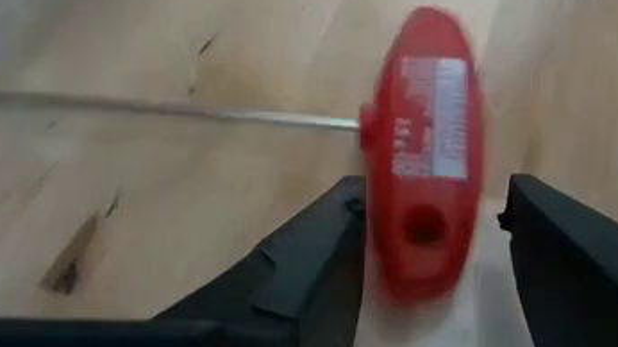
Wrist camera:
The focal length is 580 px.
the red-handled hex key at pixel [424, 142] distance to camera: 12 cm
